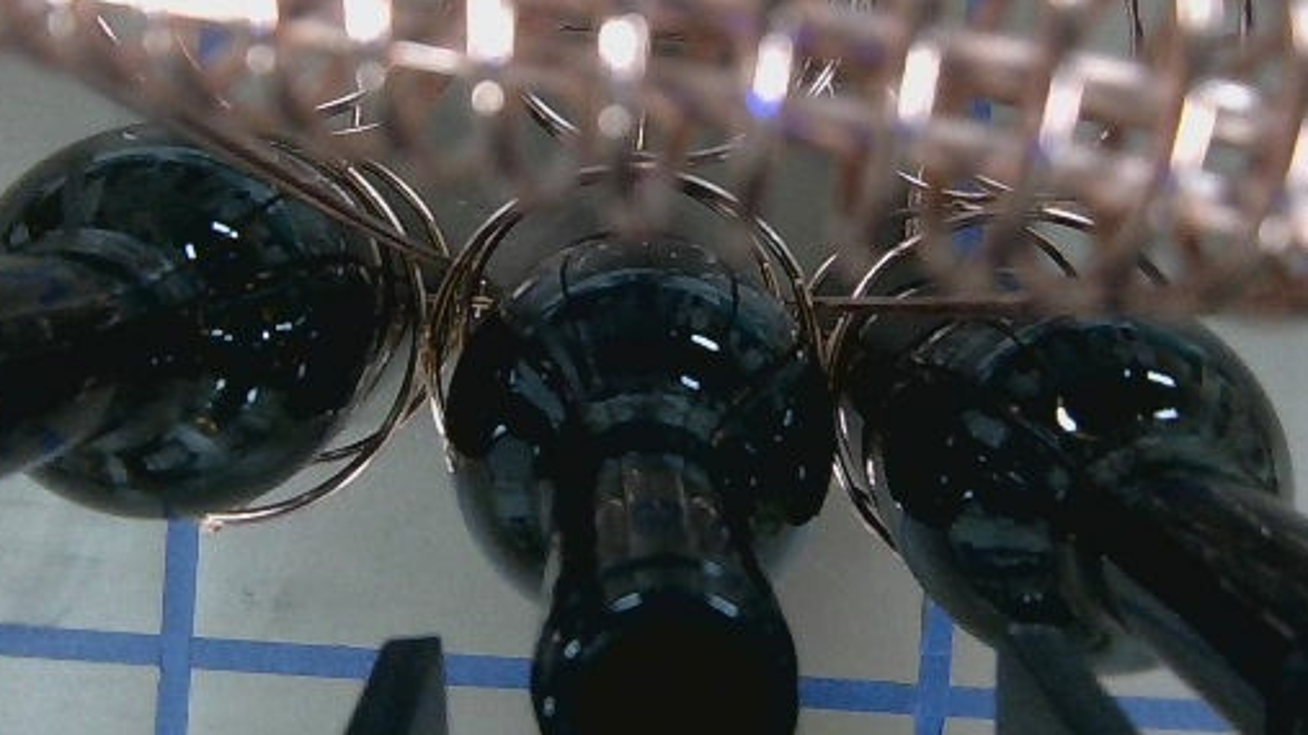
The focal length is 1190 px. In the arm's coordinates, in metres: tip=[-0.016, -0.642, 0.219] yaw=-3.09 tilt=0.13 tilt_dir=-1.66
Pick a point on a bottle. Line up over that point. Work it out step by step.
Bottle: at (153, 331)
Going straight down, the gripper lands at: (717, 683)
Error right in the image ≈ -0.078 m
Error up in the image ≈ 0.048 m
Image right, in the arm's axes = (cos(yaw), sin(yaw)) = (cos(-3.09), sin(-3.09)) = (-0.999, -0.052)
Image up, in the arm's axes = (-sin(yaw), cos(yaw)) = (0.052, -0.999)
Move = error right × image right + error up × image up = -0.078 × (-0.999, -0.052) + 0.048 × (0.052, -0.999) = (0.080, -0.044) m
New position = tip + move = (-0.016, -0.642) + (0.080, -0.044) = (0.064, -0.686) m
Length of the move = √(0.080² + (-0.044)²) = 0.091 m
Lined up before moving (within 0.02 m)? 0.091 ≥ 0.02, so no
